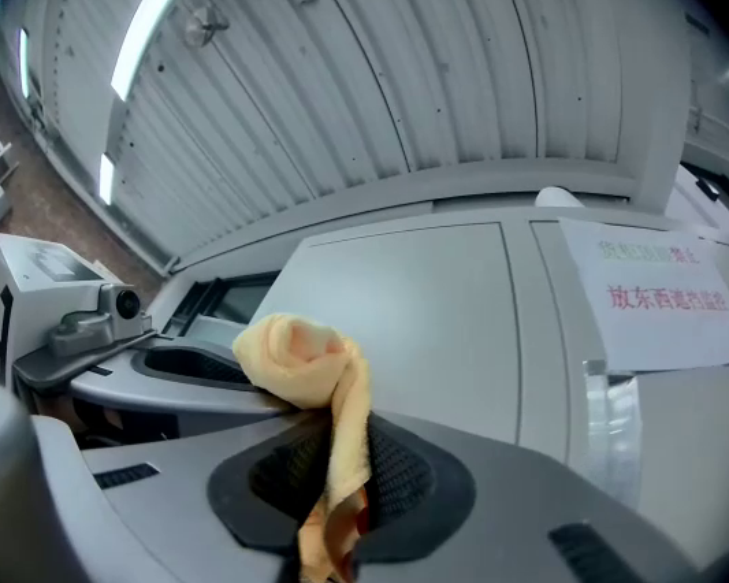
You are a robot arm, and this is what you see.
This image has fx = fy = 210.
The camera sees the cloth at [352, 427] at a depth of 90 mm.
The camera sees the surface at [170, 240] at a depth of 2670 mm.
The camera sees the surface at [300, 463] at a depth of 68 mm.
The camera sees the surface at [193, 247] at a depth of 2635 mm.
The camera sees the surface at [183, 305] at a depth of 2724 mm.
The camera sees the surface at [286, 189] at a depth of 1479 mm.
